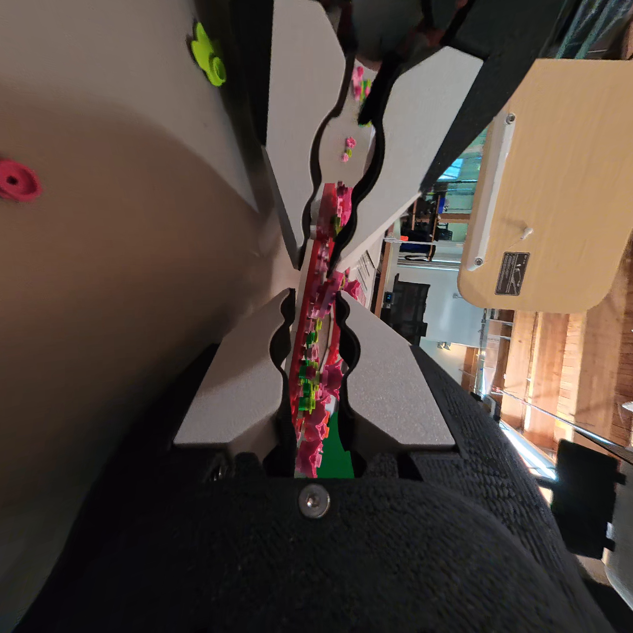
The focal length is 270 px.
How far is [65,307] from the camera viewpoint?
66 mm

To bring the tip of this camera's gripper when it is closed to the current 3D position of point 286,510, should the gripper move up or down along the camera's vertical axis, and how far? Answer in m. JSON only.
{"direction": "down", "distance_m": 0.049}

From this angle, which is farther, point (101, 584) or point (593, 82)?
point (593, 82)

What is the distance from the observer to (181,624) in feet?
0.122

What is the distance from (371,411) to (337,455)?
27.1 cm

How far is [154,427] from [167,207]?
0.068 m

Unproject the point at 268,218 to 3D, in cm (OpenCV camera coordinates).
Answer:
(-2.6, -5.3, 14.5)

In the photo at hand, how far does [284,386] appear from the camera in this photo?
0.259 feet

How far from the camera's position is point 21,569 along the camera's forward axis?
0.065 metres

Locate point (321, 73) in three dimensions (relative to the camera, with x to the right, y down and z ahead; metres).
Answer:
(0.002, -0.080, 0.088)

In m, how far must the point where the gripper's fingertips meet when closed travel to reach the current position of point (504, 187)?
0.415

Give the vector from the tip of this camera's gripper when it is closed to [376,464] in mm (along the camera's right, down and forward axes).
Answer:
(14, 46, -94)

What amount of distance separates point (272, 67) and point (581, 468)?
0.631m

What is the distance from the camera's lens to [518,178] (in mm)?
393

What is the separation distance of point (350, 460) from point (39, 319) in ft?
0.992

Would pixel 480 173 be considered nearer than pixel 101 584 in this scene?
No

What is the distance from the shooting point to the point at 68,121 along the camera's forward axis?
6.1cm

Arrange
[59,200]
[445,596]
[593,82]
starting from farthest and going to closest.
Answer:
[593,82]
[59,200]
[445,596]

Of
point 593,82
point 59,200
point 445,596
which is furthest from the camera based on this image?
point 593,82

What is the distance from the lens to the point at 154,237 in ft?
0.278

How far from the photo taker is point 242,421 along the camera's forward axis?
0.226 ft

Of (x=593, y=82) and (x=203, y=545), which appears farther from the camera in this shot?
(x=593, y=82)

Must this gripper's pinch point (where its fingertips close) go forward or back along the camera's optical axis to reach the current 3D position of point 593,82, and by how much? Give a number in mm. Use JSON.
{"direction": "forward", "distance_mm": 201}

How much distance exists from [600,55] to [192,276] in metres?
7.324

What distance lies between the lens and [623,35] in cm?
392.7

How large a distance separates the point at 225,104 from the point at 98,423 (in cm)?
12.1

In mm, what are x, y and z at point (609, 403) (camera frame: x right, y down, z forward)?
(3727, 1104, 3376)
